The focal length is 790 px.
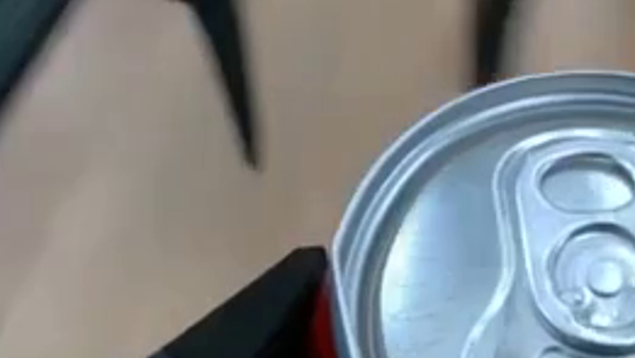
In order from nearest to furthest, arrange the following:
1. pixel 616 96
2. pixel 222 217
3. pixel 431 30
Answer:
pixel 616 96, pixel 222 217, pixel 431 30

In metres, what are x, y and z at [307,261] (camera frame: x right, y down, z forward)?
(-0.001, 0.010, 0.103)

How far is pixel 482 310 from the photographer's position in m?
0.078

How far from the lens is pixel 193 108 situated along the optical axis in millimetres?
375

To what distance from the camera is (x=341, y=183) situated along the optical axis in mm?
337

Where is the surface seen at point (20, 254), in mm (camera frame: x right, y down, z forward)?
(-111, 29, 338)

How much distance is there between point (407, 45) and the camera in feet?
1.260

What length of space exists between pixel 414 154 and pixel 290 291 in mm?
21

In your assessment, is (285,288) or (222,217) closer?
(285,288)

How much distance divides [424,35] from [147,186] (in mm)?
146

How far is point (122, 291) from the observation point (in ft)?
1.053

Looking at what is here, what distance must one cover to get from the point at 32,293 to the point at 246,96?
0.401 ft

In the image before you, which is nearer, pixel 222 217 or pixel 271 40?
pixel 222 217

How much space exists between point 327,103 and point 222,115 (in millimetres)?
46

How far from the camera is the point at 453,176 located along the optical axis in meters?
0.089

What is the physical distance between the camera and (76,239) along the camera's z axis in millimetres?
338

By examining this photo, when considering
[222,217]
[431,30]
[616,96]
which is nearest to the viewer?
[616,96]

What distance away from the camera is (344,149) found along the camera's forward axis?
348mm

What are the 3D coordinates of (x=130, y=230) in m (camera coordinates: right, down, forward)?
(-0.072, 0.020, 0.338)

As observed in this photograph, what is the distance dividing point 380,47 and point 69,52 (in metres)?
0.147

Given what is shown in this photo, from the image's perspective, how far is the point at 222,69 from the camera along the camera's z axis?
0.870ft

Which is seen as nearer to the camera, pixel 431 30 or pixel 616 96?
pixel 616 96

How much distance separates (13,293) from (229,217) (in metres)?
0.082
